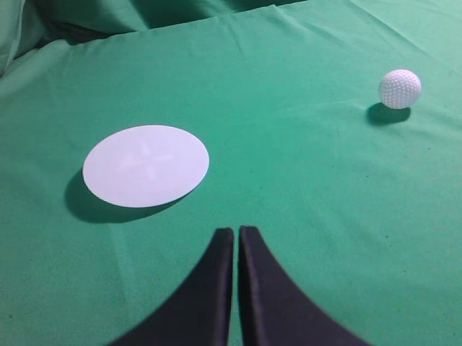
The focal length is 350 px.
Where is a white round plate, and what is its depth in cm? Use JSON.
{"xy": [145, 166], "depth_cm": 34.7}
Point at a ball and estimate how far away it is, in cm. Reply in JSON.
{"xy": [400, 88], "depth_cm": 35.8}
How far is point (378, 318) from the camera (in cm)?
22.0
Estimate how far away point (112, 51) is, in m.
0.605
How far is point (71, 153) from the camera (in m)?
0.391
